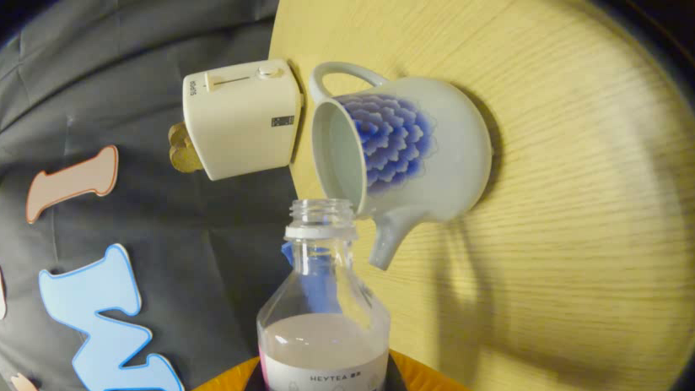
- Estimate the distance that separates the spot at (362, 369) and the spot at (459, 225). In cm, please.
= 11.1
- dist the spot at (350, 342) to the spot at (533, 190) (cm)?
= 11.0
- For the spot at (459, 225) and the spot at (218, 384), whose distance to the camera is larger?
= spot at (459, 225)
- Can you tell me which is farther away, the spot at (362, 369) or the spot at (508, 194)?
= spot at (508, 194)
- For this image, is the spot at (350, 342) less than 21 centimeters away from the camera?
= Yep
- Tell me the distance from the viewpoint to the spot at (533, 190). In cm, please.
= 10.4
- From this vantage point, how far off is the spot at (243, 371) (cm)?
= 9.6
